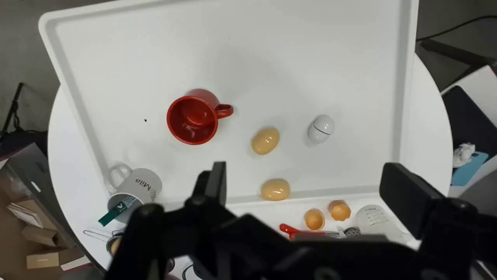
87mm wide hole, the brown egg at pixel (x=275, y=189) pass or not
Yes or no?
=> Yes.
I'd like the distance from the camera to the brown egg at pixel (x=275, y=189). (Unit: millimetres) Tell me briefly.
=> I'd say 615mm.
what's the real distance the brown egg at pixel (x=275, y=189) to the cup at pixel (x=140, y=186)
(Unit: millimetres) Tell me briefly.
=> They're about 285mm apart.
